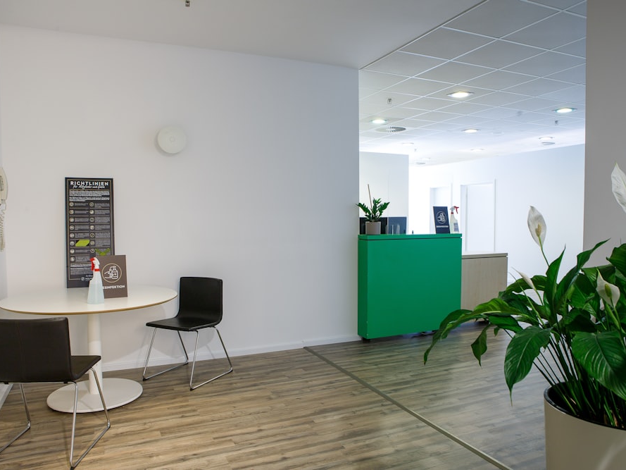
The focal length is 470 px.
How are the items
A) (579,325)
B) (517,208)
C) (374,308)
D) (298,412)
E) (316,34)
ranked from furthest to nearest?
(517,208) → (374,308) → (316,34) → (298,412) → (579,325)

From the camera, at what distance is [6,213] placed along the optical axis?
371 centimetres

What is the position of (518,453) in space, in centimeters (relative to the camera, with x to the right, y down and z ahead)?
(113, 119, 256)

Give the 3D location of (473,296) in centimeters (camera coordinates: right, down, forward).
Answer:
(194, 74, 565)

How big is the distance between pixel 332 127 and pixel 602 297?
140 inches

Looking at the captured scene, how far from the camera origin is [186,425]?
2957 millimetres

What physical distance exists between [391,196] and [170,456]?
7068 mm

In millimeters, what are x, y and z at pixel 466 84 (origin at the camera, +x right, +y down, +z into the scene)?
(1764, -1723, 5377)

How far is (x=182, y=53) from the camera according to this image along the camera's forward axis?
4.19 meters

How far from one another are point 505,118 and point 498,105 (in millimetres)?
867

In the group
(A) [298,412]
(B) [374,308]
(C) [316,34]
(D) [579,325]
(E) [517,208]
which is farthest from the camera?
(E) [517,208]

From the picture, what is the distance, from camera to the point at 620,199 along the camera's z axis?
171 centimetres

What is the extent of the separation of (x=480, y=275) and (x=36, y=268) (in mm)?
4691

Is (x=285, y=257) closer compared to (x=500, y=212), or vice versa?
(x=285, y=257)

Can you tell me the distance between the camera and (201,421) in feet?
9.88

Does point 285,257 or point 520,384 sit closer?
point 520,384

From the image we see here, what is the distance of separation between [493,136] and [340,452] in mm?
7413

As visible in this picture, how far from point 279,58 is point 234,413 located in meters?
3.23

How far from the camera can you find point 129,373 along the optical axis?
394 centimetres

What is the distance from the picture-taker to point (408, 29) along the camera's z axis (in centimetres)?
385

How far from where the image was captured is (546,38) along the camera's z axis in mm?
4017

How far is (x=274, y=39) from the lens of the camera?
4076 millimetres

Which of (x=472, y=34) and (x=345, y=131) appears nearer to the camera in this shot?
(x=472, y=34)
